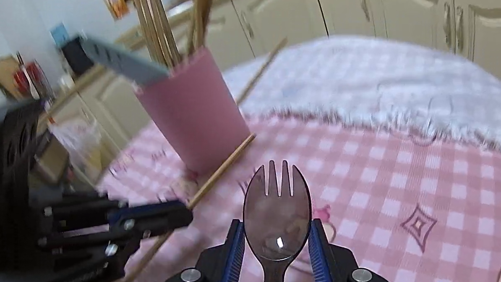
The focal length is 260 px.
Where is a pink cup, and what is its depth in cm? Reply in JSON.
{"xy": [191, 105], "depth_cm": 20.9}
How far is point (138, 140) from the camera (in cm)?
37.4
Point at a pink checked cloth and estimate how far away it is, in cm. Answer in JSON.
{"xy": [422, 213], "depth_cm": 15.5}
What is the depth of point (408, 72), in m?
0.263
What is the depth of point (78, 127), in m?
0.968
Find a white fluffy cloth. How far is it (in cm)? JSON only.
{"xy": [348, 80], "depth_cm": 28.7}
